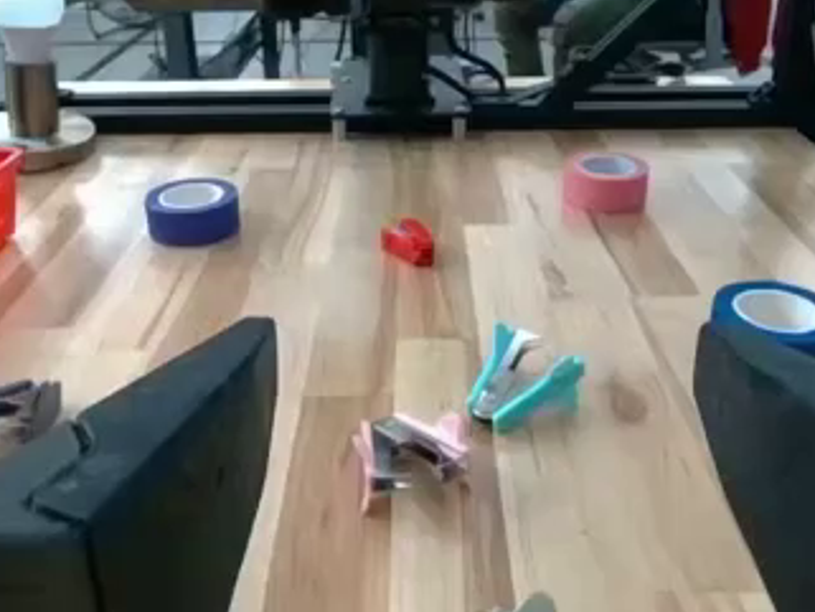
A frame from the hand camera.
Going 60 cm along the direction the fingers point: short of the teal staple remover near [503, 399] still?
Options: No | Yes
No
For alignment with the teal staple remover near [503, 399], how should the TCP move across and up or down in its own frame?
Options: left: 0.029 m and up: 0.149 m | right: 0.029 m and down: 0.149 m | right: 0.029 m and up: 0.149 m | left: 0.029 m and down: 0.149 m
right: 0.029 m and down: 0.149 m
